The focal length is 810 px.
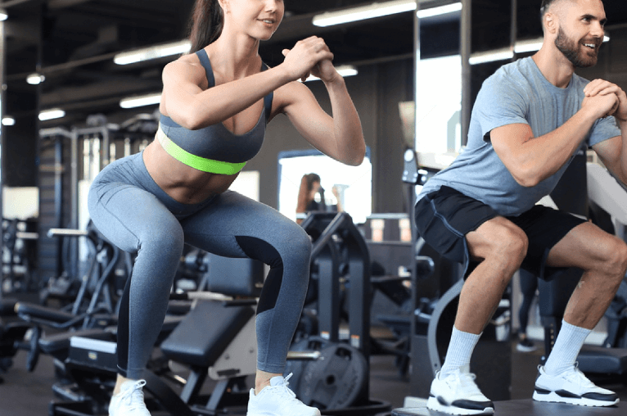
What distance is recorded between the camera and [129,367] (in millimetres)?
1825

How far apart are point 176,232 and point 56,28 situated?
29.8 feet

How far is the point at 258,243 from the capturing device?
6.37 ft

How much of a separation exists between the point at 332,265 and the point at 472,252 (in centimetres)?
204

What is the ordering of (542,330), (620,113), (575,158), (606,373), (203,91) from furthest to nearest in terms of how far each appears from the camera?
(542,330)
(606,373)
(575,158)
(620,113)
(203,91)

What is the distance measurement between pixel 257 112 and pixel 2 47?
748 cm

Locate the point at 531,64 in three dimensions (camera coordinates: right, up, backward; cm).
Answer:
(62, 41, -232)

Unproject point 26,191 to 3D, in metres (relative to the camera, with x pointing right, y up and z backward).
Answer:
(-3.16, 0.18, -9.01)

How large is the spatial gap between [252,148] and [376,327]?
6.49 m

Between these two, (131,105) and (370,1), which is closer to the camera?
(370,1)

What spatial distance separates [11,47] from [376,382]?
19.0 ft

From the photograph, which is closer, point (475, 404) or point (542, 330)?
point (475, 404)

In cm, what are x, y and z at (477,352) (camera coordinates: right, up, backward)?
(76, -67, -376)

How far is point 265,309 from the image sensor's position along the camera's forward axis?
1.98 m

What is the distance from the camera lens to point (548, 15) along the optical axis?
229cm

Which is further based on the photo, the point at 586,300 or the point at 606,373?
the point at 606,373

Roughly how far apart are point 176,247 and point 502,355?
2455 mm

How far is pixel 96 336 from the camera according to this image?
3.99m

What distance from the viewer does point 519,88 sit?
2.22 m

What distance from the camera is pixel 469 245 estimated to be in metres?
2.28

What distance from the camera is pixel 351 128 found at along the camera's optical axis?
191cm

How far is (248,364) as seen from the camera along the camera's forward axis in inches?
147

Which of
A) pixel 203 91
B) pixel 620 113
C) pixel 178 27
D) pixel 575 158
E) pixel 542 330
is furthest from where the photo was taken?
pixel 178 27
